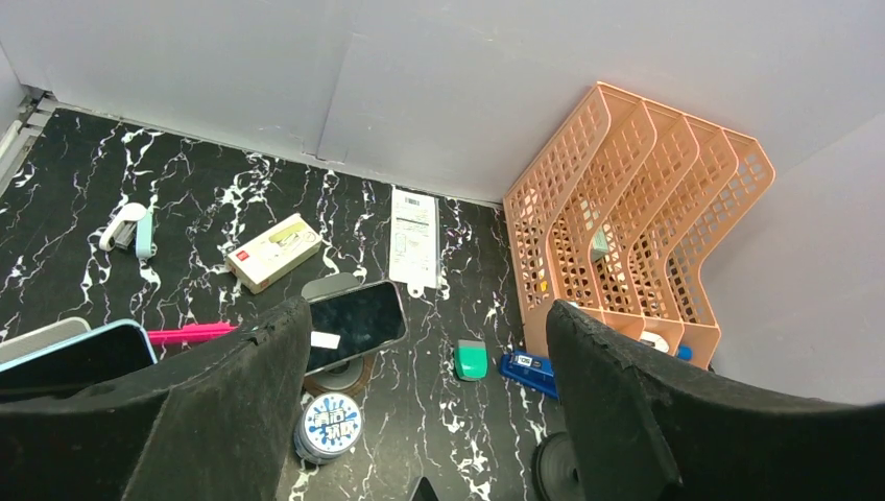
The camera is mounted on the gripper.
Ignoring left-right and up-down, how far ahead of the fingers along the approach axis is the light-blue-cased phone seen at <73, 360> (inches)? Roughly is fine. 4 inches or so.
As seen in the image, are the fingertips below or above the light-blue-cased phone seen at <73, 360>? The fingertips appear above the light-blue-cased phone seen at <73, 360> in the image.
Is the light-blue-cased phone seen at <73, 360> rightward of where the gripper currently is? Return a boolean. false
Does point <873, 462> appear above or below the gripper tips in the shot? Point <873, 462> appears below the gripper tips in the shot.
